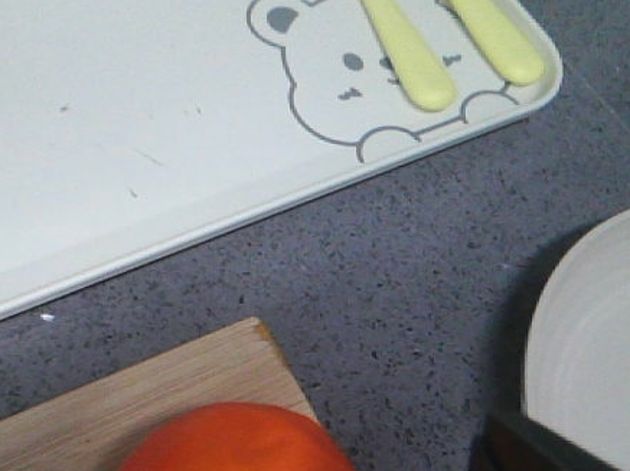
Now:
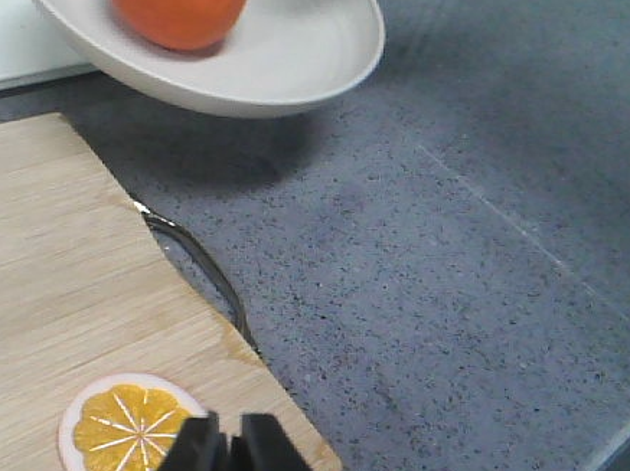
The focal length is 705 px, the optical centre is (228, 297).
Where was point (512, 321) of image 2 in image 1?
out of view
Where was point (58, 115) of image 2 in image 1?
[254, 321]
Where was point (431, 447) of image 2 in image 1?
out of view
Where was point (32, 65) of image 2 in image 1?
[211, 192]
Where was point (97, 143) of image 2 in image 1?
[304, 344]
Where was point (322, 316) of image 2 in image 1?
out of view
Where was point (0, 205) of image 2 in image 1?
out of view
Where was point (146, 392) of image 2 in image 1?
out of view
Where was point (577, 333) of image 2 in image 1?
out of view
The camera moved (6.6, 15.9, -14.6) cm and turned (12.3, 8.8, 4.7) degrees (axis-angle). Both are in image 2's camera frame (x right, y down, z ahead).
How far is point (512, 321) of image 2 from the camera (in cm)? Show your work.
Same point in image 1: out of view, so can't triangulate
Depth by eye ~ 38.2 cm
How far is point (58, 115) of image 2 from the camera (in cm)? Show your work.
Same point in image 1: (254, 321)
Lens distortion: small
Without the rotation = (254, 321) rotated by (-12.3, -8.8, -4.7) degrees = (153, 479)
Shift in y = 479 - 115 = 364 px
Pixels from centre = 479 - 297 = 182 px
Depth = (focal length * move down - pixels from centre * move ahead) / shift = (705 * 15.9 - 182 * (-14.6)) / 364 = (11209.5 - (-2657.2)) / 364 = 13866.7 / 364 = 38.1 cm
